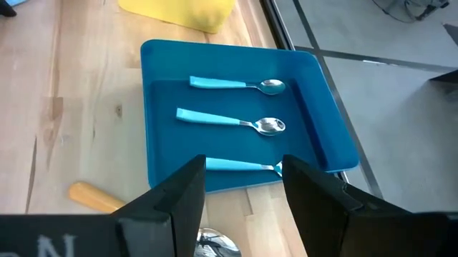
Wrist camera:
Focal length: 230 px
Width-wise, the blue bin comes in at 186 millimetres.
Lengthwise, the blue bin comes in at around 261 millimetres.
